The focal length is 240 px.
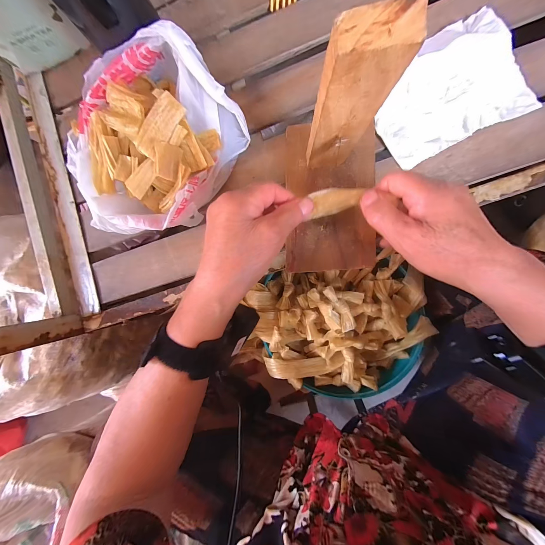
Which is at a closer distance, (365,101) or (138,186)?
(365,101)

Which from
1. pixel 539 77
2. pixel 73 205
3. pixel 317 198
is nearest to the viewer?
pixel 317 198

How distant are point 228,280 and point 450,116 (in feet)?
0.999

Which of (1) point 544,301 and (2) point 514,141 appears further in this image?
(2) point 514,141

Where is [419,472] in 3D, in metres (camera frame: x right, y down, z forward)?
(0.170, 0.233, 0.280)

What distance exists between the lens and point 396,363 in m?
0.410

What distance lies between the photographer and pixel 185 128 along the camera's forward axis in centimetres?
25.0

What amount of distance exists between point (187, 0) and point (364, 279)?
462 millimetres

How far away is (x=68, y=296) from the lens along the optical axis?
0.340m

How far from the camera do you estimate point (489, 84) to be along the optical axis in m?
0.264

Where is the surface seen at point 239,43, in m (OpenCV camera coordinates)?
(-0.044, -0.303, 0.318)

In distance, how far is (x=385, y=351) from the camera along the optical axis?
0.403 meters

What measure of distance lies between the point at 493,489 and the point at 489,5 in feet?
1.745

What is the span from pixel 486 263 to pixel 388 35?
14.9 cm

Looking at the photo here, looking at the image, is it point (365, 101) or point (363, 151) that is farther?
point (363, 151)

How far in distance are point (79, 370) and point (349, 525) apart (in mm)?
456

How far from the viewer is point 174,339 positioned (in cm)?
18.2

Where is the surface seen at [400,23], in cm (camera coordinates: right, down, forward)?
(5.6, -10.9, 10.6)

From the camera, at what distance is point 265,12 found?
312mm

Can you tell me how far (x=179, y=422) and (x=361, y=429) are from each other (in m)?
0.286

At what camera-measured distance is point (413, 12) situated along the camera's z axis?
104 mm

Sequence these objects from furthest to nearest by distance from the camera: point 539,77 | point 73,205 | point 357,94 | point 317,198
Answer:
1. point 73,205
2. point 539,77
3. point 317,198
4. point 357,94

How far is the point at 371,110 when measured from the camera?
0.530ft
